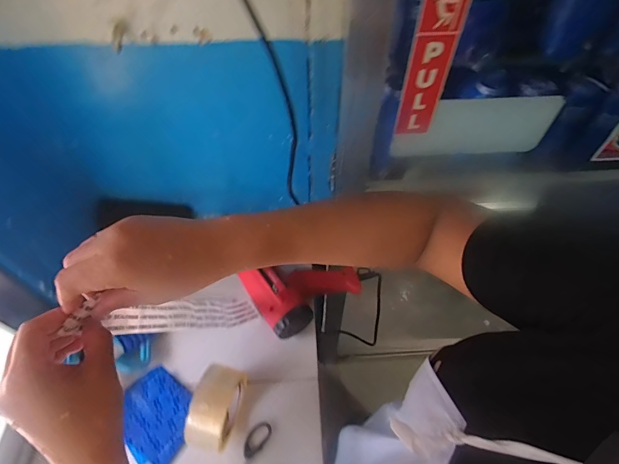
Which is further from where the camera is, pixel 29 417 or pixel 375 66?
pixel 375 66

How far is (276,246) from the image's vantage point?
12.71 inches

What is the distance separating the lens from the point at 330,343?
1348 mm

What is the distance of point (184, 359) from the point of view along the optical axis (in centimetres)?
61.1

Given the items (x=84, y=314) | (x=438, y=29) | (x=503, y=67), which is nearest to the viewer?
(x=84, y=314)

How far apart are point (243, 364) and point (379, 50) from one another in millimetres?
515

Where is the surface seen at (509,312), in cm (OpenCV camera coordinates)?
(49.9, 20.1, 91.2)

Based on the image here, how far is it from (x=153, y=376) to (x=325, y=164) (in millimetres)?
438

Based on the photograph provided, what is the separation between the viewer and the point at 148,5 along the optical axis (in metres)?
0.416

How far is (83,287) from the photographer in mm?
259

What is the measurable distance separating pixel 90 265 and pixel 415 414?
285mm

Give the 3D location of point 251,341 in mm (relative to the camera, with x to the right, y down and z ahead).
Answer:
(-100, 189, 635)

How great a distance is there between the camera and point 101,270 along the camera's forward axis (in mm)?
257

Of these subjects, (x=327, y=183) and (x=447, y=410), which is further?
(x=327, y=183)

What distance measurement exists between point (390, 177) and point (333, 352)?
90.8 cm

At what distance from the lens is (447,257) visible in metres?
0.339

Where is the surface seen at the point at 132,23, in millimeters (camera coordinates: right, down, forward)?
(-209, -247, 432)

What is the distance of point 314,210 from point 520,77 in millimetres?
1442

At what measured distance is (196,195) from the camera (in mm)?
694

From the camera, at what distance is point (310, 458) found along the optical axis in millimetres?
529

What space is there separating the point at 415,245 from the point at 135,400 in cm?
48.6

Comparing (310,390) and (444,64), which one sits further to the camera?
(310,390)

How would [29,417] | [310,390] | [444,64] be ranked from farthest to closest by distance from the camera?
[310,390]
[444,64]
[29,417]
